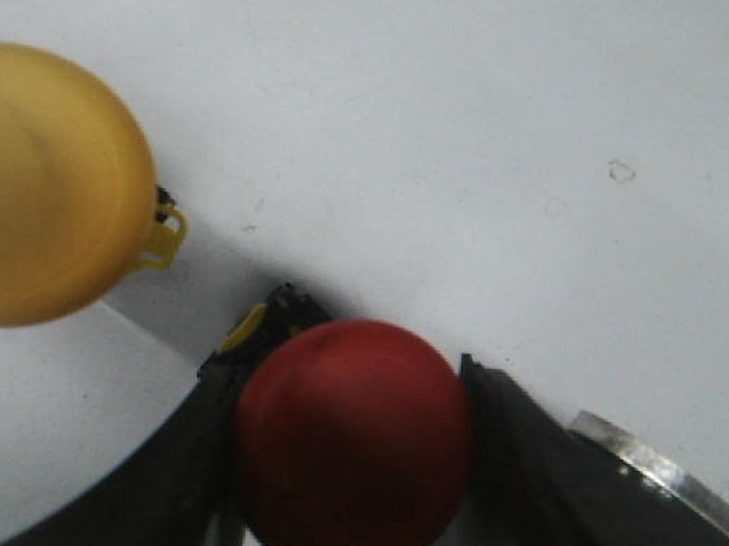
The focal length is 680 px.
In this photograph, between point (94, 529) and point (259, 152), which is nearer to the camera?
point (94, 529)

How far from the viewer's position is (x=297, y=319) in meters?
0.168

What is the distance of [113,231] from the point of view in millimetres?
94

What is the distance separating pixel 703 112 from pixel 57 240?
0.629ft

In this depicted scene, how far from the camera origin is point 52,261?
92 mm

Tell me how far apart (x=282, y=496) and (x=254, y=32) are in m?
0.118

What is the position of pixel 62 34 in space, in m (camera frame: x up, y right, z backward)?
(0.056, -0.071, -0.159)

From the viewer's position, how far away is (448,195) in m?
0.189

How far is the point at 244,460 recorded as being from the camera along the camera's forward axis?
0.102 m

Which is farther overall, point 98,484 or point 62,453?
point 62,453

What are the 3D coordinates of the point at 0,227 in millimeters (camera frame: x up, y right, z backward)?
(6, -48, -90)

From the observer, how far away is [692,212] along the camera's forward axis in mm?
211

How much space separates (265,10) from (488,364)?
112 millimetres

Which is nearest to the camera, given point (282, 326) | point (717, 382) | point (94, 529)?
point (94, 529)

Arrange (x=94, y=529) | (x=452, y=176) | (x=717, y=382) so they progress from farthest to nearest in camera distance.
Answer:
(x=717, y=382)
(x=452, y=176)
(x=94, y=529)

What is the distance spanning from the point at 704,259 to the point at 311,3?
0.140 metres

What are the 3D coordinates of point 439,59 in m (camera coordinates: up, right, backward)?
(0.058, 0.020, -0.185)

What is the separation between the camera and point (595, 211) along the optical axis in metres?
0.202

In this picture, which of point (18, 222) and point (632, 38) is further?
point (632, 38)

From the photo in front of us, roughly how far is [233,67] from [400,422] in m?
0.107

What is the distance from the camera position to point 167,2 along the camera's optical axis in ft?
0.541

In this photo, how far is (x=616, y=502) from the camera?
0.079m
